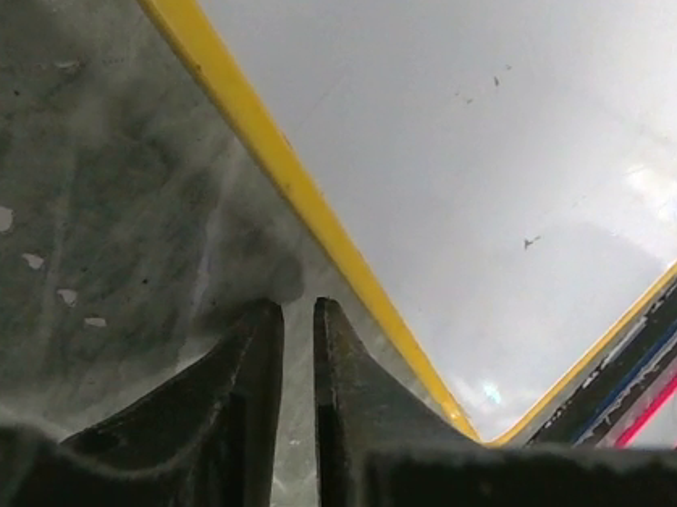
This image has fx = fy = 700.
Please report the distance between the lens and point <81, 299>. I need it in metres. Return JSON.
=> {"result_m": 0.115}
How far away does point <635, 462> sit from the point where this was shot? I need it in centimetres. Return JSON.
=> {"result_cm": 3.4}
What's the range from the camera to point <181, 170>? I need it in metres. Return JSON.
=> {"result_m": 0.112}
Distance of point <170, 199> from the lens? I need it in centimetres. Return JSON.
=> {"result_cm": 11.4}
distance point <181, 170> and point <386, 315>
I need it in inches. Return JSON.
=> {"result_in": 3.3}
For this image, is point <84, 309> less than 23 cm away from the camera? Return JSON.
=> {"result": true}
